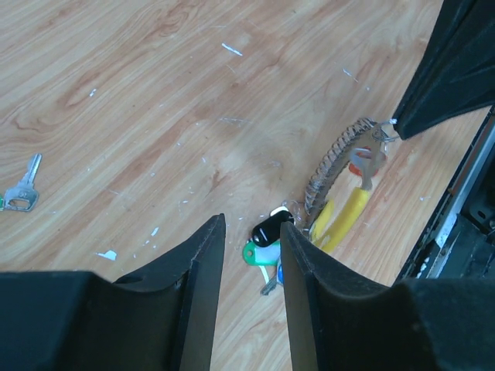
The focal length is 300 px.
In a horizontally flipped copy of this photo, is the loose silver key at <23, 189> to the right or left of the black fob at <268, 229>?
Right
To start with the leftmost of the two items in the image, which should the arm pick up, the black fob at <268, 229> or the loose silver key at <23, 189>?
The loose silver key
